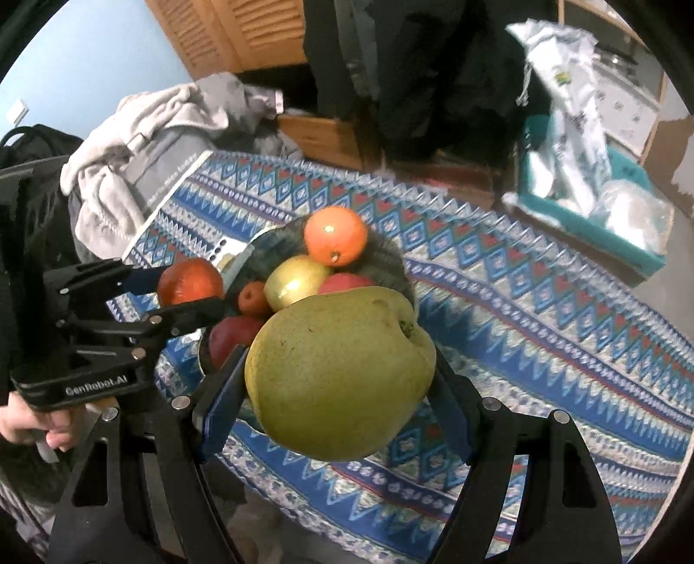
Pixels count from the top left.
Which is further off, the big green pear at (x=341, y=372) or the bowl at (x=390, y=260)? bowl
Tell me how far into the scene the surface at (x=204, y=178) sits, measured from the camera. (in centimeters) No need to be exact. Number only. 45
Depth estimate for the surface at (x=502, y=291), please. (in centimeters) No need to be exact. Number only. 25
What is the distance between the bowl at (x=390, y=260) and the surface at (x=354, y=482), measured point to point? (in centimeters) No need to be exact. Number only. 22
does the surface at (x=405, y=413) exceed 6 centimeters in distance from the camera yes
